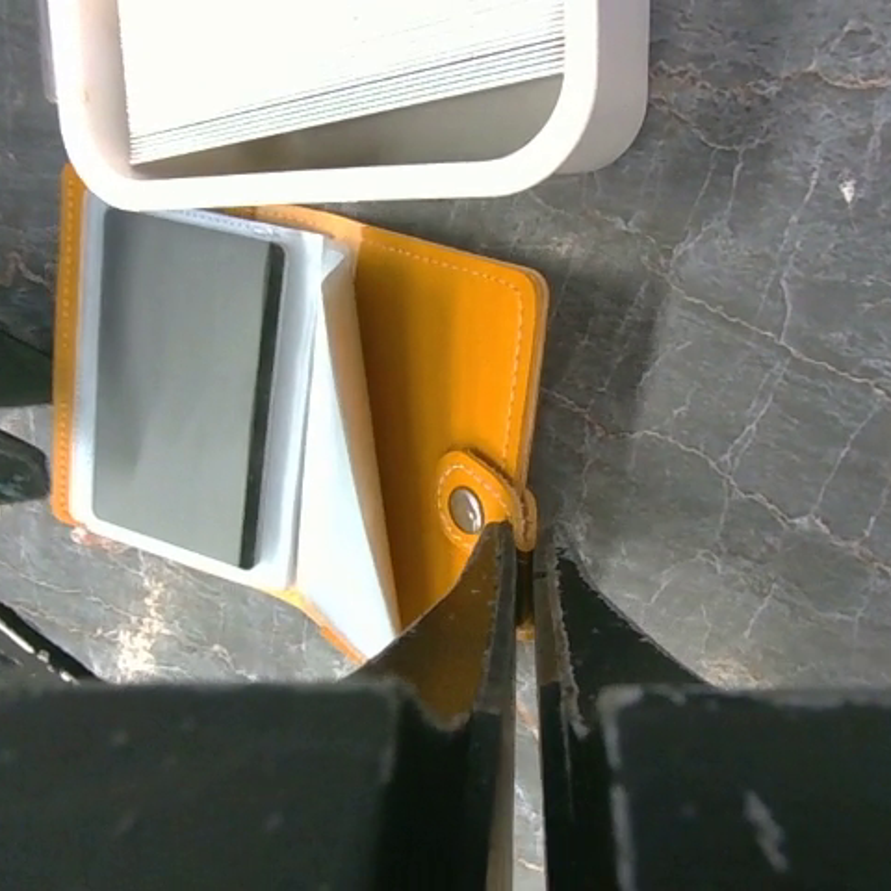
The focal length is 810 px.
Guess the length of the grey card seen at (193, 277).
About 8.4 cm

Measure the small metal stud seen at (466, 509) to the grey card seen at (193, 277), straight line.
About 9.1 cm

